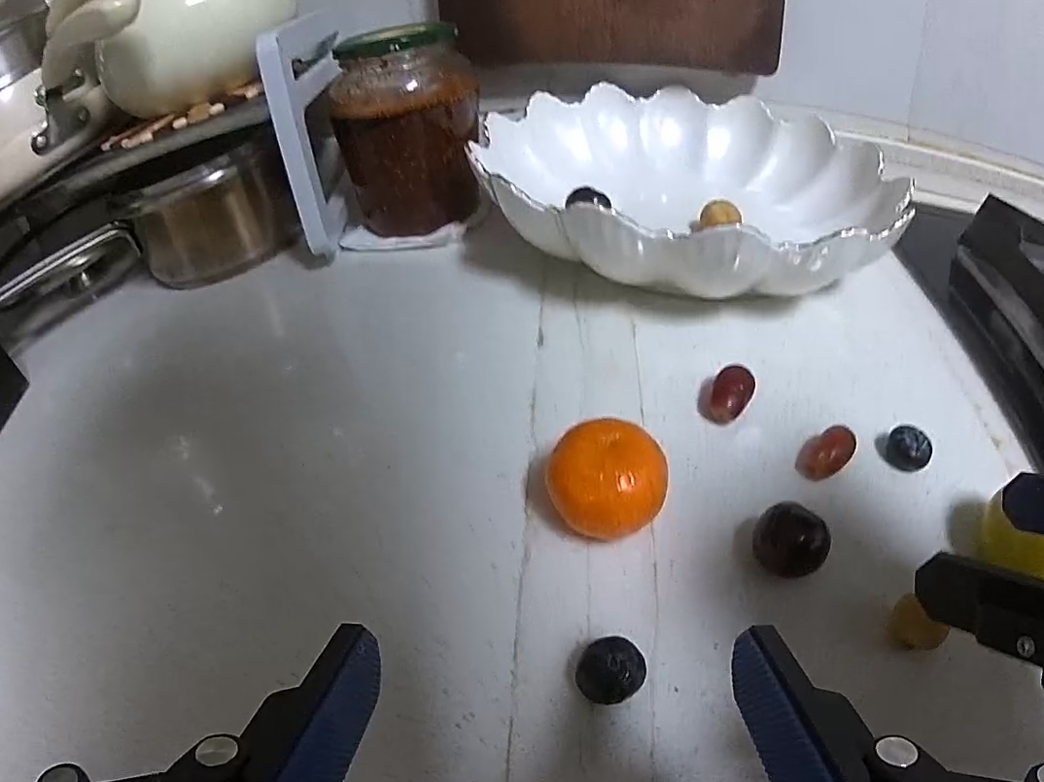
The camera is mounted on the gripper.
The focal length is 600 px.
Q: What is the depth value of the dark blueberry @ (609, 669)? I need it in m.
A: I'd estimate 0.179 meters.
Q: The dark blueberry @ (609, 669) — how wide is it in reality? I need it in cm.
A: About 2.3 centimeters.
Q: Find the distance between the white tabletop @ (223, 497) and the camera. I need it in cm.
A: Its depth is about 24.8 centimeters.
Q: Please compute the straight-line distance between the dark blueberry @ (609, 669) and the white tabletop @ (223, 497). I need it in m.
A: About 0.191 meters.
